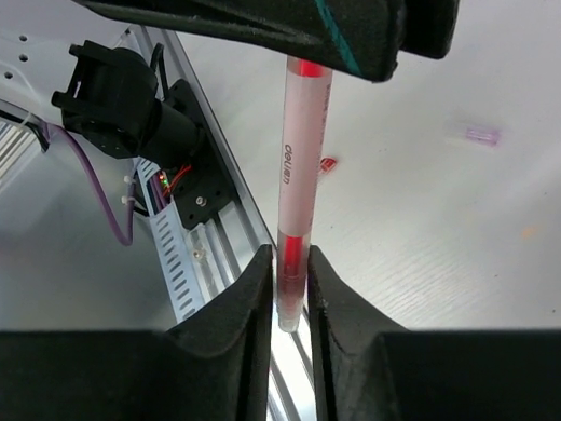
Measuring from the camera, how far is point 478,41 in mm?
324

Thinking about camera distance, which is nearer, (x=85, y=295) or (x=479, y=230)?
(x=479, y=230)

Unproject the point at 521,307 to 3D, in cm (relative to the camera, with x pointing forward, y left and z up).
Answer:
(25.9, -15.1, -6.0)

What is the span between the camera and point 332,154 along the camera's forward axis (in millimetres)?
374

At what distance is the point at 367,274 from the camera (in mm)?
323

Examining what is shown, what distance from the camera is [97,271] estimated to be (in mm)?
526

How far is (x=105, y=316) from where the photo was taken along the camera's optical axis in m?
0.493

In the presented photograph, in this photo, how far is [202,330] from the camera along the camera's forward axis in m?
0.080

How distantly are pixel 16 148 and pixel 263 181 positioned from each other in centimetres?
59.8

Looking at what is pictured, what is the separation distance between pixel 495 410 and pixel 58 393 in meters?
0.033

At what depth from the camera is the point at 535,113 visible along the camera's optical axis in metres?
0.285

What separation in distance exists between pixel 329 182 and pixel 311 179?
26.3 cm

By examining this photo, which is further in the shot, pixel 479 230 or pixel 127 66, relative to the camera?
pixel 127 66

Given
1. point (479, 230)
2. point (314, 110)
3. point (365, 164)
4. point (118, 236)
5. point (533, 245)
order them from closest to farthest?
point (314, 110)
point (533, 245)
point (479, 230)
point (365, 164)
point (118, 236)

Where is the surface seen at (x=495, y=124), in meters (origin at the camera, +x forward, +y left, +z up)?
(0.299, -0.157, 0.063)

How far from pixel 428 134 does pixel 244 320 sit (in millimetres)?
283

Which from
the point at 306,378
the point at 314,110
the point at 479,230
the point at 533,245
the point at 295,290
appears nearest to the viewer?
the point at 314,110

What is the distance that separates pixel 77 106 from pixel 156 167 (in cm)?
17.1

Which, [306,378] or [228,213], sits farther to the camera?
[228,213]

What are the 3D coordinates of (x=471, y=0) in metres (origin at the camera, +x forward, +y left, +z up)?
(0.337, -0.159, 0.175)

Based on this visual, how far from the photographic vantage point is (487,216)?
28.5 centimetres

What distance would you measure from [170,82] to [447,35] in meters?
0.533

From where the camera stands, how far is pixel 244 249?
0.401m
